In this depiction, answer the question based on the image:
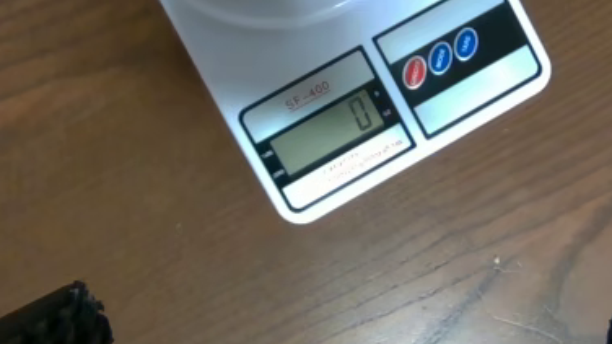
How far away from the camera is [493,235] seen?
26.1cm

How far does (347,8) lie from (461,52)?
5.8 centimetres

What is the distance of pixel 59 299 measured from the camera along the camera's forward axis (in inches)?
3.57

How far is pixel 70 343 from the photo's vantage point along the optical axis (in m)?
0.093

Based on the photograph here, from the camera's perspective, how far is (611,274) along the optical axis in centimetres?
25.6

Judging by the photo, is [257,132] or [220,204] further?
[220,204]

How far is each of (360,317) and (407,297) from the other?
25mm

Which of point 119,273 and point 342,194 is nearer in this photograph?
point 342,194

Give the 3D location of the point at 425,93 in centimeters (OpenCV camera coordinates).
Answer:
(5.8, -3.7, 24.7)

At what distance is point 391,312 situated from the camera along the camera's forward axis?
0.264 metres

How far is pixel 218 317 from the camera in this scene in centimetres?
27.1

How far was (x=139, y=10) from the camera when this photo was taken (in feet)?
0.907

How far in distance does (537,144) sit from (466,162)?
38mm

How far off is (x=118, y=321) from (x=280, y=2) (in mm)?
174

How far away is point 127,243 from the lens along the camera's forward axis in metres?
0.275

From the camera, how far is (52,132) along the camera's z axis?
10.98 inches

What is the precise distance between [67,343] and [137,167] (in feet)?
0.629

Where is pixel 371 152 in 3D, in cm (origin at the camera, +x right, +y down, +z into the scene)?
(3.2, -0.9, 25.0)

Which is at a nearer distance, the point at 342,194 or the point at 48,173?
the point at 342,194

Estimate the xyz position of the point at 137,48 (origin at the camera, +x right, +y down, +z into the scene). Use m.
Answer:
(-0.085, -0.063, 0.276)

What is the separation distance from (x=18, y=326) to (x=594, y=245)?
25.7 cm
